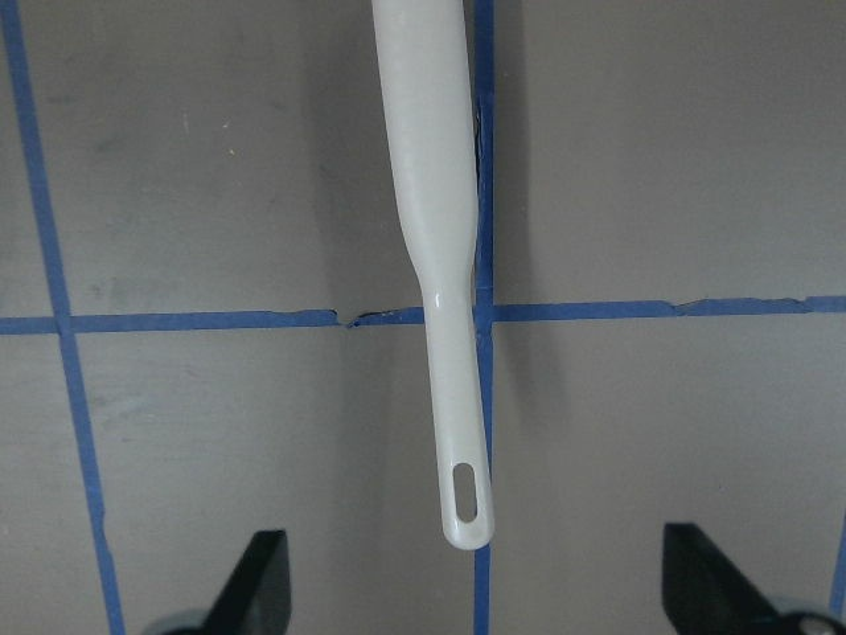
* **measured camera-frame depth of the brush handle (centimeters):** 26.9
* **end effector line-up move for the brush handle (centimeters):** 1.5 to the left, then 16.6 up
